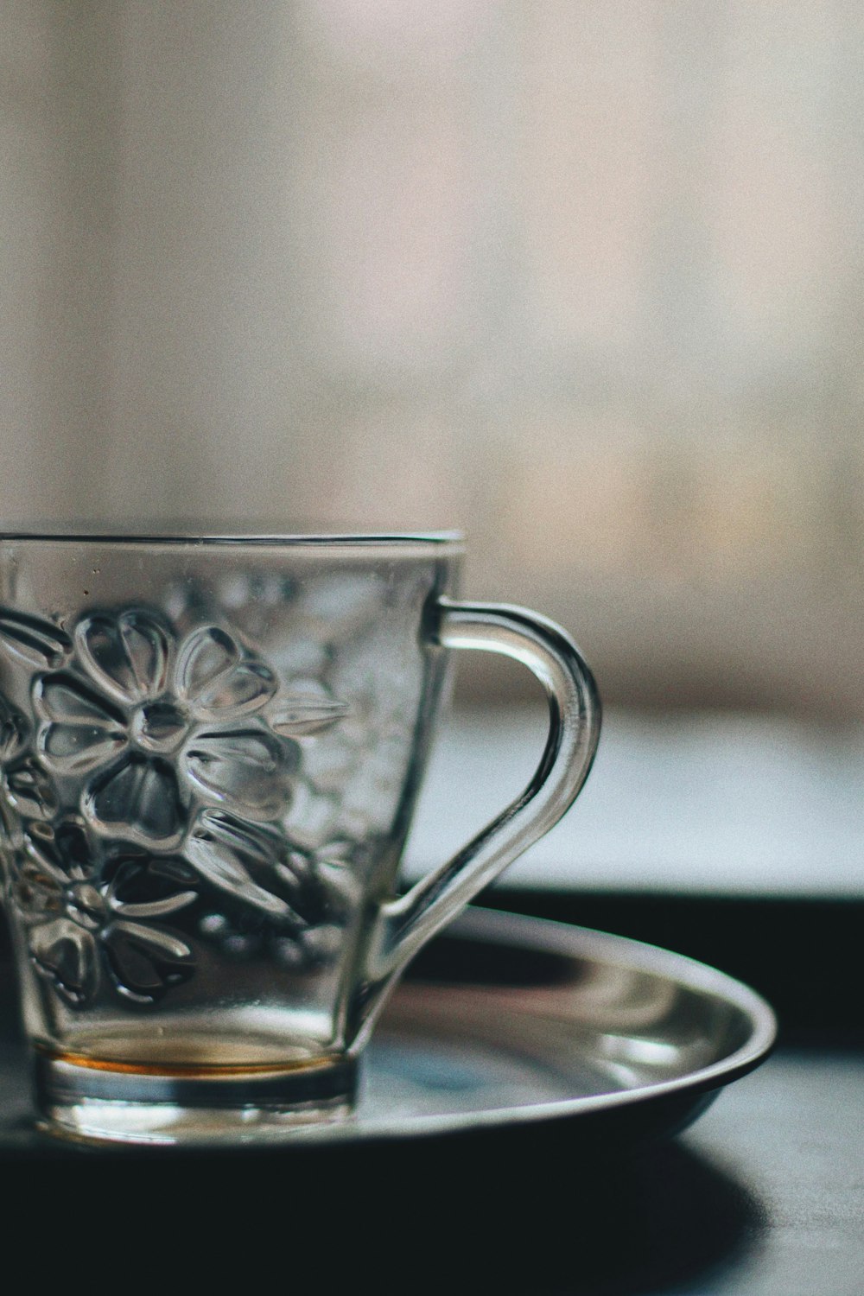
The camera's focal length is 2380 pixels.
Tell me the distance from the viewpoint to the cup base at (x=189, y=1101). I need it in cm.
About 29.0cm.
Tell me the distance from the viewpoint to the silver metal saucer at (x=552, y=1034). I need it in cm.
About 34.3cm.
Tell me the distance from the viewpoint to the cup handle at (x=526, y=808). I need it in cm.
About 29.9cm.
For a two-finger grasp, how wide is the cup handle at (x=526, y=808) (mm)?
I'd put it at 27mm.
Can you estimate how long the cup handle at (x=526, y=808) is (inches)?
2.1in or so.
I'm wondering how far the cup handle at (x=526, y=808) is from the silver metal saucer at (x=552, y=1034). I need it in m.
Straight line: 0.057m.
